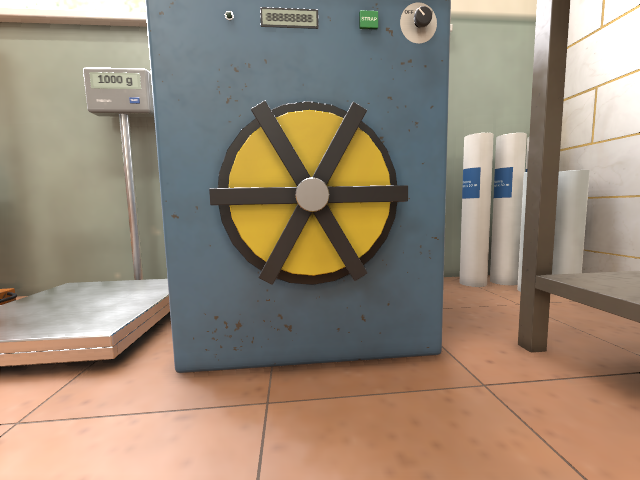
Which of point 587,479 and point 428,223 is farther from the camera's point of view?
point 428,223

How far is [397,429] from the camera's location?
0.444m

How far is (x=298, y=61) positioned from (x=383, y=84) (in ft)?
0.559

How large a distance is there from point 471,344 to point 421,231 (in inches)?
12.70

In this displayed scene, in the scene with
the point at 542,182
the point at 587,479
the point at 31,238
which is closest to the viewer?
the point at 587,479

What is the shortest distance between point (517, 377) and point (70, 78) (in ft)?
5.625

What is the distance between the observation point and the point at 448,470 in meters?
0.374

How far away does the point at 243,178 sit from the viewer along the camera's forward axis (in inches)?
20.50

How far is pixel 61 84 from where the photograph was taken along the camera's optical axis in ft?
3.723

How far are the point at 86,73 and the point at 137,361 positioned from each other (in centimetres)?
102.8

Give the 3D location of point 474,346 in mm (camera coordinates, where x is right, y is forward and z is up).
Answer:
(368, 698, -253)

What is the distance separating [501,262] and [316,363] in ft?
3.189

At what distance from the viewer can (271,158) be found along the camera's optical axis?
52.2cm

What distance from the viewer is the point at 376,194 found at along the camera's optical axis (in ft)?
1.773

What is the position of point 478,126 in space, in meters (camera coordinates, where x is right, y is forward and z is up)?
(0.707, 1.309, 0.507)

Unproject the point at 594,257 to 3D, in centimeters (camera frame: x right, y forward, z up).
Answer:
(104.2, 111.3, -6.6)

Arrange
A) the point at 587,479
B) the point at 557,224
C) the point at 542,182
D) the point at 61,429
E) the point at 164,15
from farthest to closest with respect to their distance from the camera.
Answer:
1. the point at 557,224
2. the point at 542,182
3. the point at 164,15
4. the point at 61,429
5. the point at 587,479

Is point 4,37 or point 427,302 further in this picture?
point 4,37

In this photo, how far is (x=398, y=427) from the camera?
1.471ft

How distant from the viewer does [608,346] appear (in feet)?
2.243

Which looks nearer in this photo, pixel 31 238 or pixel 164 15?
pixel 164 15

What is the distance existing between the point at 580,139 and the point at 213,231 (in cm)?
141.3

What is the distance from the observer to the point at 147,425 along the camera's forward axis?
0.464 meters
